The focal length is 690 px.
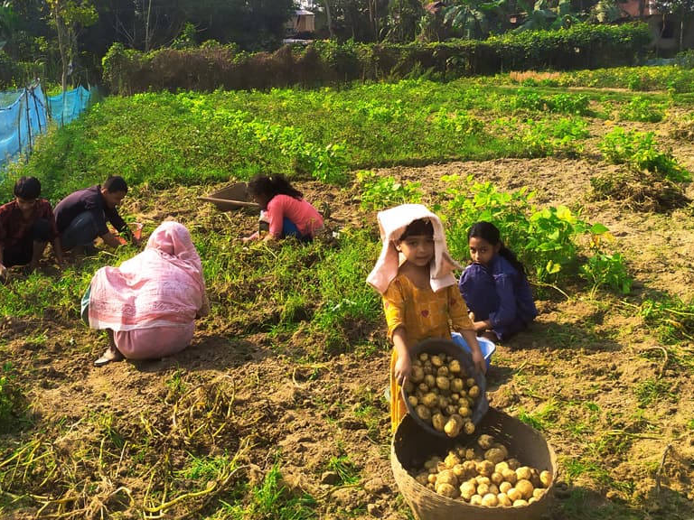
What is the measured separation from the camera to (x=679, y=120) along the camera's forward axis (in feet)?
41.7

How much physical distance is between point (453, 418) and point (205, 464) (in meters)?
1.28

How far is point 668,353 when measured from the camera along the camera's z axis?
13.4ft

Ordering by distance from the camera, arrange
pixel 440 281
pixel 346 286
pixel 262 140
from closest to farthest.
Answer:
pixel 440 281 < pixel 346 286 < pixel 262 140

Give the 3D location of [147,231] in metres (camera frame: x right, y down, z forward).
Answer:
(-2.06, -0.29, 7.17)

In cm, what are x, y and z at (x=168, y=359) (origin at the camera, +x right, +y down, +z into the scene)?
(-115, 64, 447)

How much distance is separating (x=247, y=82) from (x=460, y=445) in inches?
1035

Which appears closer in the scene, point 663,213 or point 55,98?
point 663,213

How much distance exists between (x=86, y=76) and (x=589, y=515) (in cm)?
3471

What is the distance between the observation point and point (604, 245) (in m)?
6.05

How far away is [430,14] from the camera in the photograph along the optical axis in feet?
139

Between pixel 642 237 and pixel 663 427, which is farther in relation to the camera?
pixel 642 237

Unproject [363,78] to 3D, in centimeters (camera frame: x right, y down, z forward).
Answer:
(70, -755, 2856)

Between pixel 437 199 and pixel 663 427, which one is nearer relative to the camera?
pixel 663 427

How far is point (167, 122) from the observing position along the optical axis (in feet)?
46.9

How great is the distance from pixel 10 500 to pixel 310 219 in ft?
12.0

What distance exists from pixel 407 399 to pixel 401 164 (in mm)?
7448

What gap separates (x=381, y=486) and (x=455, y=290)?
3.24 ft

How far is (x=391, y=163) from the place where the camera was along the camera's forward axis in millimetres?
10107

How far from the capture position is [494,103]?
15.8 meters

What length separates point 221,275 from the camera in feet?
18.9

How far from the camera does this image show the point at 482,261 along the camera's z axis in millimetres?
4395

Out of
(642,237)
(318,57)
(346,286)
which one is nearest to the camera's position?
(346,286)
